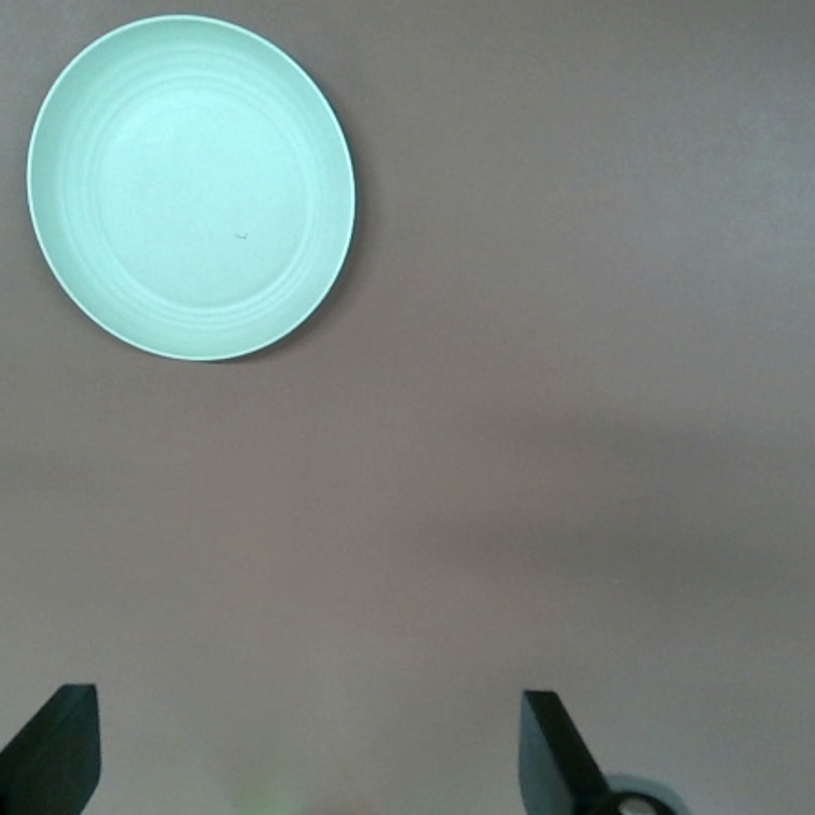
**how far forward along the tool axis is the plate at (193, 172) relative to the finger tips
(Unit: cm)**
Roughly 36.6 cm.

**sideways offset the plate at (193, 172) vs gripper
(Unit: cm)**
10.5 cm left or so.

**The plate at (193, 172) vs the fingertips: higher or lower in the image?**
In the image, the plate at (193, 172) appears higher than the fingertips.

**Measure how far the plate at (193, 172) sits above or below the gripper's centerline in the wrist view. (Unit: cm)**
Target offset 20.9 cm up.

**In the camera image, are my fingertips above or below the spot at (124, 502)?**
The fingertips appear below the spot at (124, 502) in the camera image.

